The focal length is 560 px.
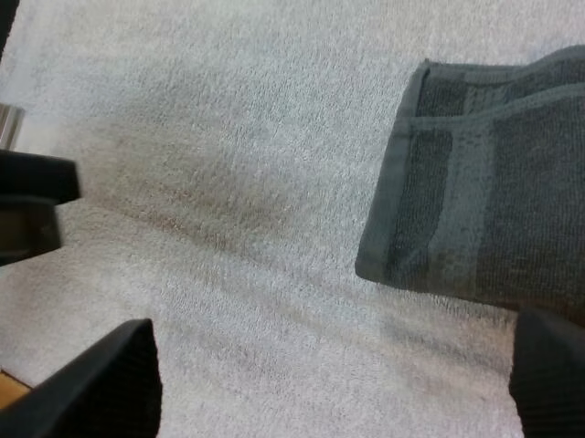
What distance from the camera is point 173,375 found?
45.7 cm

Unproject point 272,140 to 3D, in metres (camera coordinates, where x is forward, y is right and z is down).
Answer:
(0.467, -0.022, -0.074)

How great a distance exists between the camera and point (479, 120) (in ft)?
1.278

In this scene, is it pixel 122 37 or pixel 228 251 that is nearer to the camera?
pixel 228 251

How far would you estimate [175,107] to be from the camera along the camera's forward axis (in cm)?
52.1

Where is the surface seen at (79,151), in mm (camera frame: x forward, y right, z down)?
(558, -219, -75)

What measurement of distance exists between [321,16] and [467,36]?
0.415 feet

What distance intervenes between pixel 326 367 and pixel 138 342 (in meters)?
0.320

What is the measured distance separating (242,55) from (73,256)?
24.8cm

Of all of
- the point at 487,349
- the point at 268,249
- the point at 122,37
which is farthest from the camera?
the point at 122,37

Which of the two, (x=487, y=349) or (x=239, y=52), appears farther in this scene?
(x=239, y=52)

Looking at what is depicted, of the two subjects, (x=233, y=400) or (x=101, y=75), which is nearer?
(x=233, y=400)

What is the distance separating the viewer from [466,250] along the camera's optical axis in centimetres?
36.7

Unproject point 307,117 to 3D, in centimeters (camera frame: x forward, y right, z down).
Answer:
(45.6, 0.7, -9.1)

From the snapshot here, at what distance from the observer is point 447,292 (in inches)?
14.66

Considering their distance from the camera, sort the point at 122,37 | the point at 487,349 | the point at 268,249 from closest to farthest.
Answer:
the point at 487,349, the point at 268,249, the point at 122,37

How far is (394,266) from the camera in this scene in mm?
392

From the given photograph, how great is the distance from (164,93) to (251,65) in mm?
95

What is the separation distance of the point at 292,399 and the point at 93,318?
0.210 m

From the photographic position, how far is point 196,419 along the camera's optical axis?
0.441 metres

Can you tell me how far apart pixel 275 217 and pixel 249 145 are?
72mm

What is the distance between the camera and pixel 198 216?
482mm

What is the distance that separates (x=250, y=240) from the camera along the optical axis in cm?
45.4
